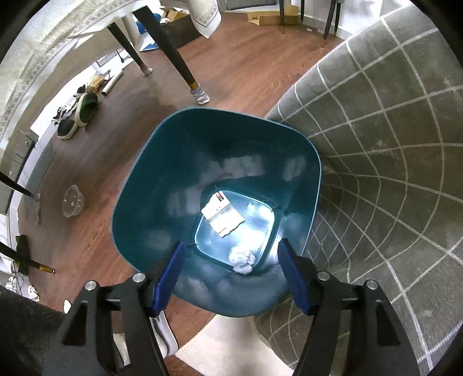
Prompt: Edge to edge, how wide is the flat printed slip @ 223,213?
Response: about 10 cm

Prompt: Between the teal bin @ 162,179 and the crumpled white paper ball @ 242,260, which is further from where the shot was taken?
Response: the crumpled white paper ball

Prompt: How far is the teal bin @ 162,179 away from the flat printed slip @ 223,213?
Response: about 20 cm

